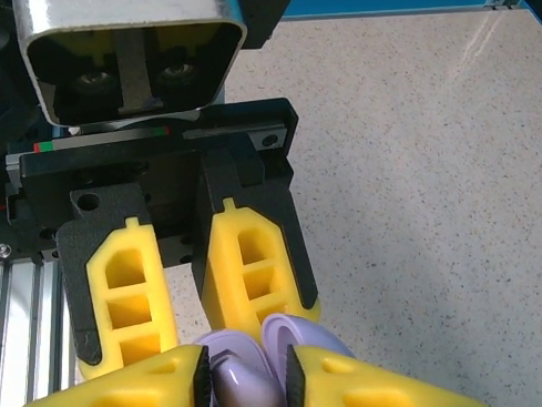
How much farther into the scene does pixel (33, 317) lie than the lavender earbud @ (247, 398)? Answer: 28.9 cm
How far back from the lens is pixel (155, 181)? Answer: 13.7 cm
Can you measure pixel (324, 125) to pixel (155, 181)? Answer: 43.2 cm
